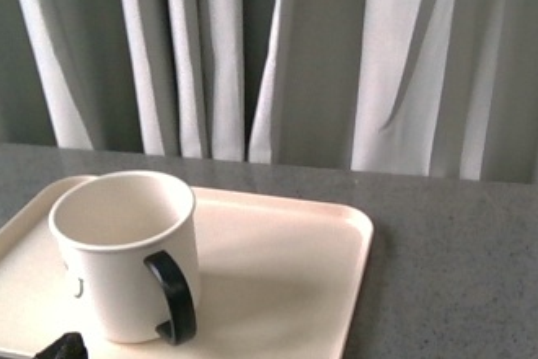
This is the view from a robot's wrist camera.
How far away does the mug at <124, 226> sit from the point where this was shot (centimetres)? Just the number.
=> 46.2
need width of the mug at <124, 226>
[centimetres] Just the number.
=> 8.1
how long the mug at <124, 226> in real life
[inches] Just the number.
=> 4.6
